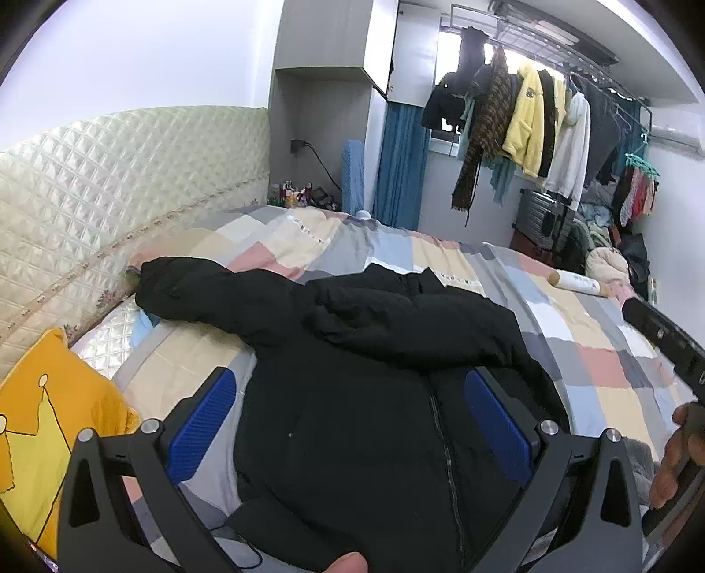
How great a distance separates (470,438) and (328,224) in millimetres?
884

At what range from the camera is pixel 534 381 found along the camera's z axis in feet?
1.331

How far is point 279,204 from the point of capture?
1.396m

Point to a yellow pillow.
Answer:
(44, 418)

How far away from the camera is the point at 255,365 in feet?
1.409

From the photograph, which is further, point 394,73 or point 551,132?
point 394,73

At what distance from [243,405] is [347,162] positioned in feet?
3.559

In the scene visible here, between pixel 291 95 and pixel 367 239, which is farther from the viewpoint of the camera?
pixel 291 95

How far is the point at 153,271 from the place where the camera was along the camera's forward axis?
1.678 feet

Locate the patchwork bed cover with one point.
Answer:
(607,378)

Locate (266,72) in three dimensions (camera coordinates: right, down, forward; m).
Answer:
(-0.399, -1.043, 0.951)

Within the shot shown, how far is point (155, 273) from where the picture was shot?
507mm

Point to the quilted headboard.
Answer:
[110, 198]

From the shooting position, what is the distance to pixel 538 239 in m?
1.702

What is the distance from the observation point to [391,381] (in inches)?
15.57

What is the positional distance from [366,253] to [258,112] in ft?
2.628

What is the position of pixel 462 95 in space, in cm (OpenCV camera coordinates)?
(64.1, -109.2, 114.2)

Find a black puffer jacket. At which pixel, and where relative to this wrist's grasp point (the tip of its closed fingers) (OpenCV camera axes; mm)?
[375, 418], offset (35, 139, 203)

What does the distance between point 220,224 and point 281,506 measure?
766 mm

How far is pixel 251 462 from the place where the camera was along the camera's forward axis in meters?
0.267
